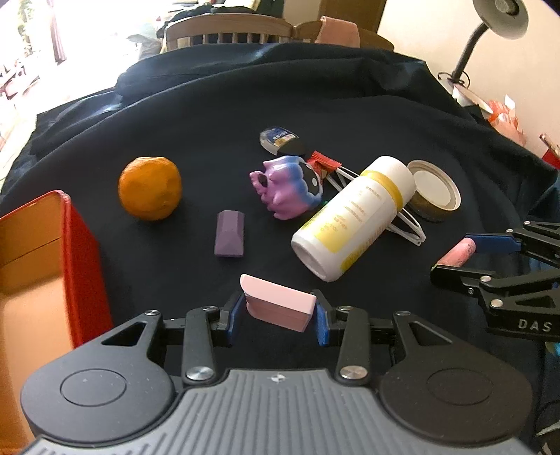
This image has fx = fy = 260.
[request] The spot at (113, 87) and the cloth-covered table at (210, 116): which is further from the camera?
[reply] spot at (113, 87)
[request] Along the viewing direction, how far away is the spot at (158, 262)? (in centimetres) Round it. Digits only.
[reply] 19
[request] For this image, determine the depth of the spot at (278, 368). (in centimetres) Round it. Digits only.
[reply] 16
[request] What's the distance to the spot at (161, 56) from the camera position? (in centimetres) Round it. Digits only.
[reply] 32
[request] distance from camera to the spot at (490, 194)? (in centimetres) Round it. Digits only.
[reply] 30
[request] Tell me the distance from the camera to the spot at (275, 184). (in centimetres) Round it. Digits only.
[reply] 20
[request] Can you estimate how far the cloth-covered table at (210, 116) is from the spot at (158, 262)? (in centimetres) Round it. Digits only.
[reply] 19
